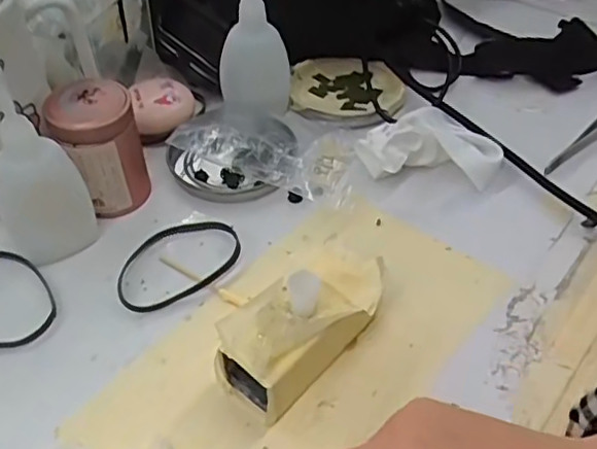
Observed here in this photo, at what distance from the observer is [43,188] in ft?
1.043

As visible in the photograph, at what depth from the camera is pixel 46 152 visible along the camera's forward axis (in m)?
0.314

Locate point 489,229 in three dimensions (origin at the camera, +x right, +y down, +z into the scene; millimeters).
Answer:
(108, 3, 357)

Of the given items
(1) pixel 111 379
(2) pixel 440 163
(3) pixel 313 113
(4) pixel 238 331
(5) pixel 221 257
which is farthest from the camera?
(3) pixel 313 113

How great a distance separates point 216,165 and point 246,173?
20 mm

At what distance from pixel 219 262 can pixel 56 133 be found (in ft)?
0.349

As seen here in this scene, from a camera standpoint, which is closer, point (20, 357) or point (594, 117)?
point (20, 357)

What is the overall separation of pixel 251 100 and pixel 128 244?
0.421 ft

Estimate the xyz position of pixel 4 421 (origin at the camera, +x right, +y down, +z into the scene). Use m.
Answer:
(-0.129, 0.086, 0.277)

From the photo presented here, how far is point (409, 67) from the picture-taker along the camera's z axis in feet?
1.525

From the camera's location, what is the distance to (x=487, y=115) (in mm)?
442

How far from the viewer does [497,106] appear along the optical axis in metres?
0.438

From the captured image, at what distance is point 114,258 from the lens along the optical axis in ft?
1.125

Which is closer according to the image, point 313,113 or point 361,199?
point 361,199

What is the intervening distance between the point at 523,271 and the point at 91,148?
0.771ft

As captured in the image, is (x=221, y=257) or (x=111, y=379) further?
(x=221, y=257)

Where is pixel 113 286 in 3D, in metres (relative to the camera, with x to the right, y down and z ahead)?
(-0.096, 0.032, 0.327)

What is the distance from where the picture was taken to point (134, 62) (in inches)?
17.52

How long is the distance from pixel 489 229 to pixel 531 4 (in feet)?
0.944

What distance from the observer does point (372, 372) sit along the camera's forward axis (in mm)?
292

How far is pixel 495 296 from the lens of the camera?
322 millimetres

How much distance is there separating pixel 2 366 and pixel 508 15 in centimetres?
48.7

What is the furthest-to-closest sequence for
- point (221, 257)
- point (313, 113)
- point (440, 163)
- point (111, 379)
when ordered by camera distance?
1. point (313, 113)
2. point (440, 163)
3. point (221, 257)
4. point (111, 379)
